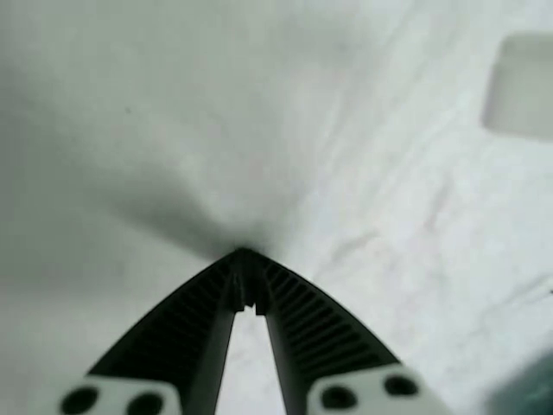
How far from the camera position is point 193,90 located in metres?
0.11

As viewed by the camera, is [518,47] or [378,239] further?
[378,239]

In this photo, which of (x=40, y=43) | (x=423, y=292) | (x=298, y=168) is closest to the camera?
(x=40, y=43)

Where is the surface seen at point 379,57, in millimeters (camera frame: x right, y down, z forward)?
(30, -43, 113)

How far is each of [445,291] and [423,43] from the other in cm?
11.2

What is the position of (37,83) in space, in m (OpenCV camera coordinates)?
(-0.067, -0.035, 0.110)

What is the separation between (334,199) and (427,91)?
1.82 inches

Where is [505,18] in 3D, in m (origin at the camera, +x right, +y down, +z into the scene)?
(0.065, -0.053, 0.109)

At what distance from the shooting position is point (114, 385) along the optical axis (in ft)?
0.24

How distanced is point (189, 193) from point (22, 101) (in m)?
0.06

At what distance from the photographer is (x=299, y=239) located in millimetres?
151

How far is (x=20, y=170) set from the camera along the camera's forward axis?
12.5 centimetres

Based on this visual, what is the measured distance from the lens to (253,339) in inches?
6.75

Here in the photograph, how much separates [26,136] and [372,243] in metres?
0.13

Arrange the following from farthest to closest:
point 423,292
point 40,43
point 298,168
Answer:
point 423,292 → point 298,168 → point 40,43

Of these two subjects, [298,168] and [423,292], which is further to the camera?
[423,292]

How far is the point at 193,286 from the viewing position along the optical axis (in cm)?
11.1

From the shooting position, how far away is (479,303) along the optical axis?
0.18 meters

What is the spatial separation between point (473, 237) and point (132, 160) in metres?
0.13

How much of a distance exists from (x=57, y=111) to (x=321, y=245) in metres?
0.10

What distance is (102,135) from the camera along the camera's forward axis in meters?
0.12

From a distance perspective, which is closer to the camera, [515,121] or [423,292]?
[515,121]

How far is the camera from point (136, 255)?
15.0 centimetres
